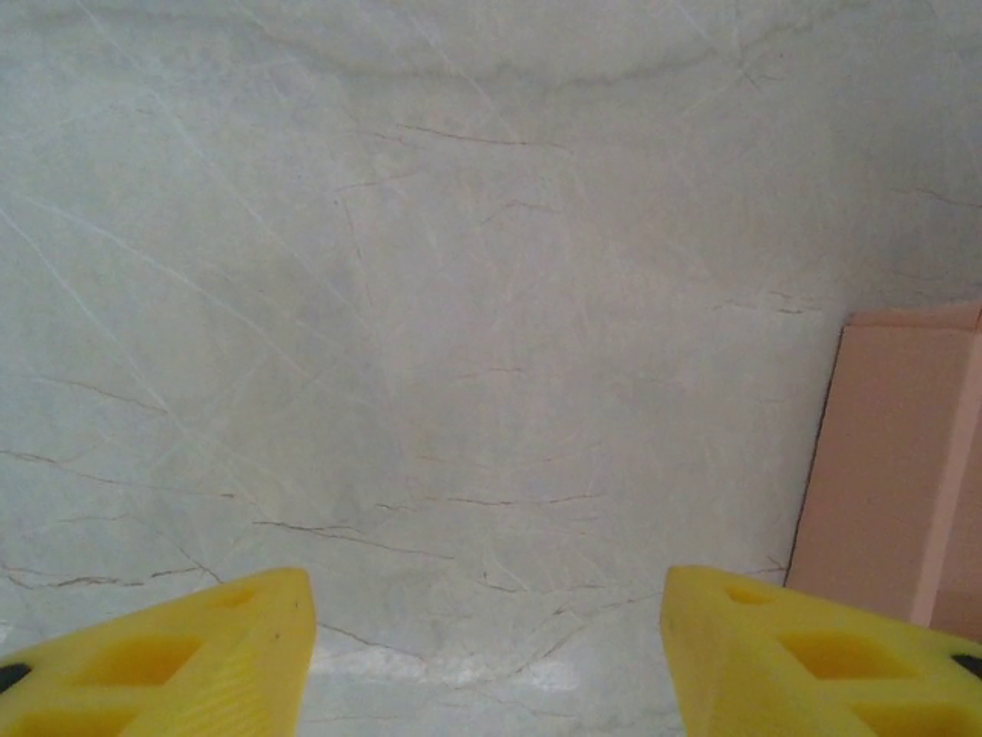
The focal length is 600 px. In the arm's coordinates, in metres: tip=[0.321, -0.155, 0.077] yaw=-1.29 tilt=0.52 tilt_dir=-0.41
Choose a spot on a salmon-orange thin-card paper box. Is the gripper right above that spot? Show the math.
Salmon-orange thin-card paper box: pixel (887, 544)
Spot straight below the gripper: (403, 500)
Gap right in the picture ≈ 0.126 m
Gap up in the picture ≈ -0.018 m
Picture right, in the arm's axes = (cos(yaw), sin(yaw)) = (cos(-1.29), sin(-1.29)) = (0.277, -0.961)
Picture up, in the arm's axes = (-sin(yaw), cos(yaw)) = (0.961, 0.277)
Move = gap right × picture right + gap up × picture up = 0.126 × (0.277, -0.961) + (-0.018) × (0.961, 0.277) = (0.018, -0.126) m
Target = tip + move = (0.321, -0.155) + (0.018, -0.126) = (0.339, -0.281) m
Length of the move = √(0.018² + (-0.126)²) = 0.127 m
Lined up (within 0.02 m)? 0.127 ≥ 0.02, so no
